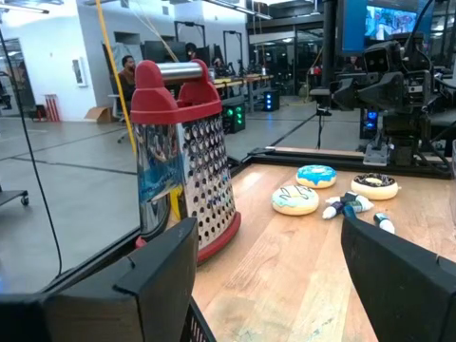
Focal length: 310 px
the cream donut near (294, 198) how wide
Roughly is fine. Roughly 80 mm
